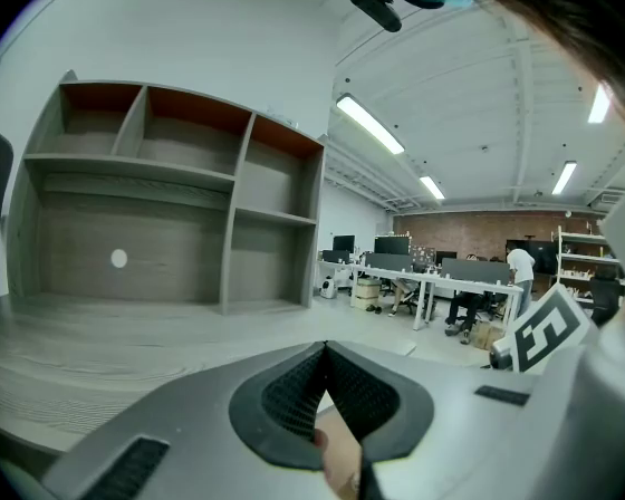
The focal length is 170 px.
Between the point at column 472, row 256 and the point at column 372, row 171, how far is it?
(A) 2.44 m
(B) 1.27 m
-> (A)
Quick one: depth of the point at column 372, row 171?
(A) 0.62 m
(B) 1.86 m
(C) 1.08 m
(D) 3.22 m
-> (D)
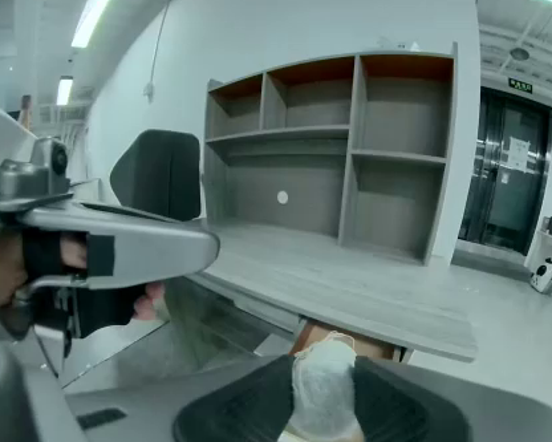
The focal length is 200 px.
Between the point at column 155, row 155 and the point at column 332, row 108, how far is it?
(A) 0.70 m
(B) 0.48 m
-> (A)
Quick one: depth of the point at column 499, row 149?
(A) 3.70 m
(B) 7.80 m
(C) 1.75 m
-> (C)
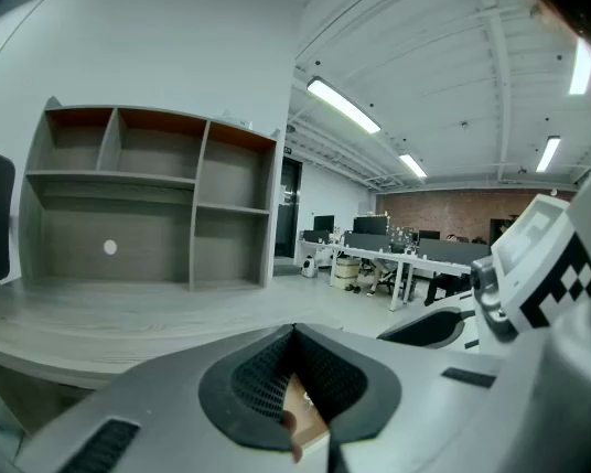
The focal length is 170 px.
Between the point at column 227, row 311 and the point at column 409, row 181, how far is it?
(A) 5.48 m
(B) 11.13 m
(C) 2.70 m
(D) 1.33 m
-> (A)
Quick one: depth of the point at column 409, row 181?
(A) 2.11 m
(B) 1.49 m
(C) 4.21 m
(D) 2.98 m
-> (C)
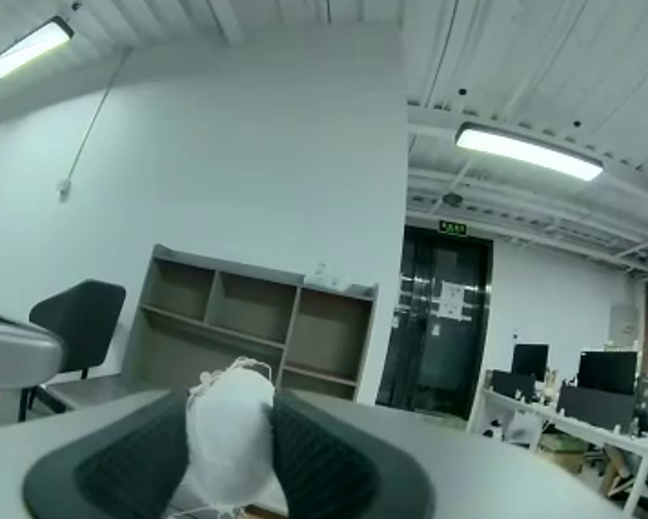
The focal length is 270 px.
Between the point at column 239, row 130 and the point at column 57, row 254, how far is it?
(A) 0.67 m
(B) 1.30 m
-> (B)
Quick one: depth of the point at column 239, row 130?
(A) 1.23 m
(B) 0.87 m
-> (A)
